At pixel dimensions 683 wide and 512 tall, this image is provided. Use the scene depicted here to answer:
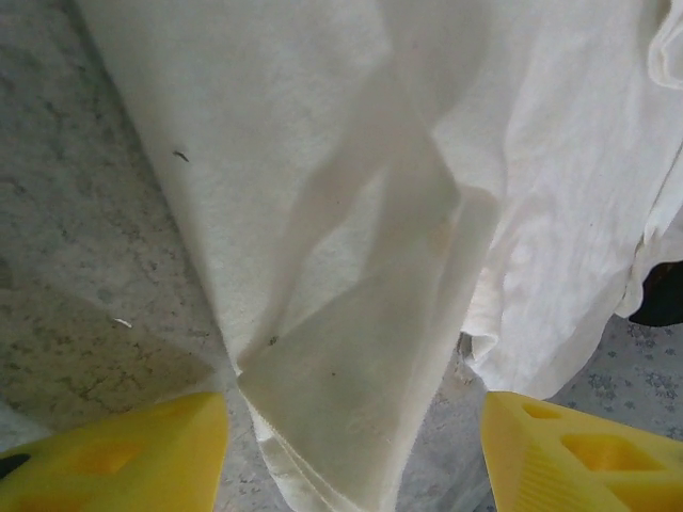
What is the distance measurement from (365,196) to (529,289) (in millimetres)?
153

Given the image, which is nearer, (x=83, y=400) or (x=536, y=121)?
(x=83, y=400)

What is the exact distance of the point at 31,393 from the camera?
66 mm

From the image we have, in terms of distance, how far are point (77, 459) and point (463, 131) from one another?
0.340 ft

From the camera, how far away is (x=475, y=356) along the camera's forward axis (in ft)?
0.580

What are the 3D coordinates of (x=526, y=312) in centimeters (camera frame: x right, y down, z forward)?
(10.1, 3.1, 23.3)

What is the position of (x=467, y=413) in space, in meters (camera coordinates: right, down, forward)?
(0.080, 0.104, 0.276)

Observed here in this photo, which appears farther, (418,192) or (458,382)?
(458,382)

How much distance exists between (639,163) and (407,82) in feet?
0.682

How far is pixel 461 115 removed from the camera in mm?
101

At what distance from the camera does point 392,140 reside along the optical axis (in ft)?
0.294

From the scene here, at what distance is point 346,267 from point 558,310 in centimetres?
24.1

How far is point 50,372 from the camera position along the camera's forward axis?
0.066m

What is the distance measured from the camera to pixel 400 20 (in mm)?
75

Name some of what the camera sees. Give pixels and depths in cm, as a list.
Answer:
- off-white shirt [374,213]: 9.7 cm

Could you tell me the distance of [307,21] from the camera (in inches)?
2.51

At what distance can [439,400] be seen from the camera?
0.218m

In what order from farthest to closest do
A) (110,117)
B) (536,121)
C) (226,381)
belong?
(536,121) → (226,381) → (110,117)
